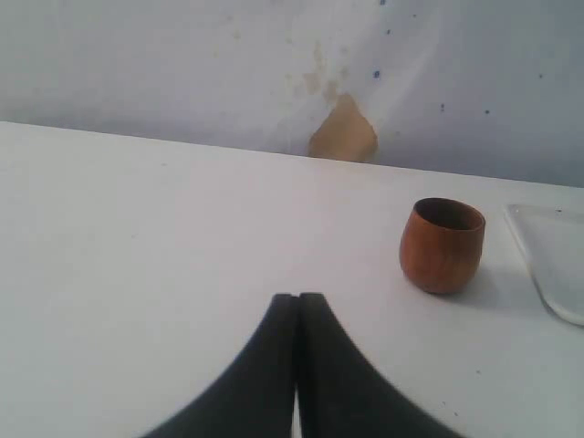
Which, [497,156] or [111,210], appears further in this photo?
[497,156]

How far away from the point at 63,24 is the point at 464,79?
0.521 metres

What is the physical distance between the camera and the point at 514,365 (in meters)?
0.307

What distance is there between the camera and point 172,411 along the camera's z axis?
0.846ft

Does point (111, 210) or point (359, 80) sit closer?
point (111, 210)

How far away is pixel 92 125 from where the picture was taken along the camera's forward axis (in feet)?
2.182

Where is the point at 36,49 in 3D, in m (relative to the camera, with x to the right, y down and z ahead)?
(-0.342, -0.201, 0.612)

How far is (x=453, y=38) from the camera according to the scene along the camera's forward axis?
0.545 meters

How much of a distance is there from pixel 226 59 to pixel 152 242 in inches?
11.43

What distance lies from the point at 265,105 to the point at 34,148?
30.1 centimetres

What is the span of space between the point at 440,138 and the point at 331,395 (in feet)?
1.925

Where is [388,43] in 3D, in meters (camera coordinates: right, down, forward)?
(0.121, -0.192, 0.557)

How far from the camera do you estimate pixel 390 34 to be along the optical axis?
1.809 feet

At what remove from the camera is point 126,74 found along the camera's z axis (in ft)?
2.026

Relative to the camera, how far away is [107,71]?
61.9 cm

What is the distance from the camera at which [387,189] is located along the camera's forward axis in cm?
55.5

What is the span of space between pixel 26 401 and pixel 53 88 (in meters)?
0.505

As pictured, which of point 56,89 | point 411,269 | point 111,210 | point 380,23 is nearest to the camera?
point 411,269

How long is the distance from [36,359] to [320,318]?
25.7 centimetres

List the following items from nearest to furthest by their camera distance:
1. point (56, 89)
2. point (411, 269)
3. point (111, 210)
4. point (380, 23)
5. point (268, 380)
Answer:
point (268, 380)
point (411, 269)
point (111, 210)
point (380, 23)
point (56, 89)

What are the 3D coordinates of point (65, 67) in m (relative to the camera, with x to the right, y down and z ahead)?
(-0.308, -0.181, 0.622)

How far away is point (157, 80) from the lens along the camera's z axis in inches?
24.32

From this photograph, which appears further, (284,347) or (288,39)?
(288,39)
